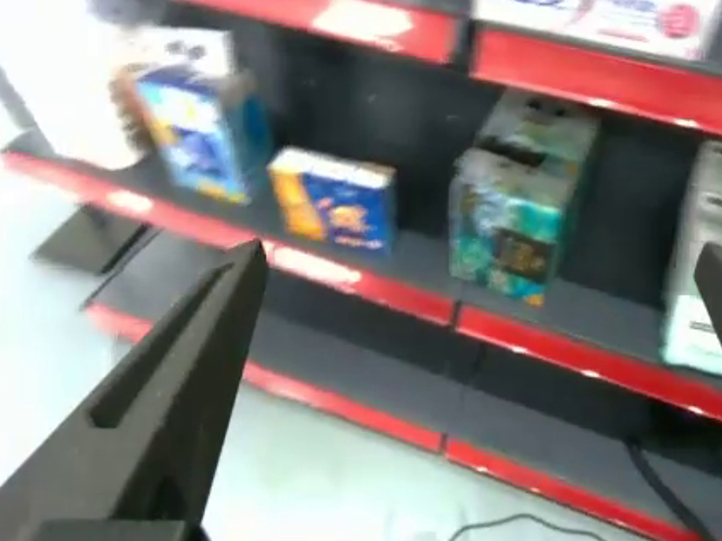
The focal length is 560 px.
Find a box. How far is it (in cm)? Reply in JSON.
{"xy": [335, 191], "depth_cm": 77.2}
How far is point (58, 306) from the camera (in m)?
1.524
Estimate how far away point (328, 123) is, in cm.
99.3
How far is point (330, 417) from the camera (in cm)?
122.9
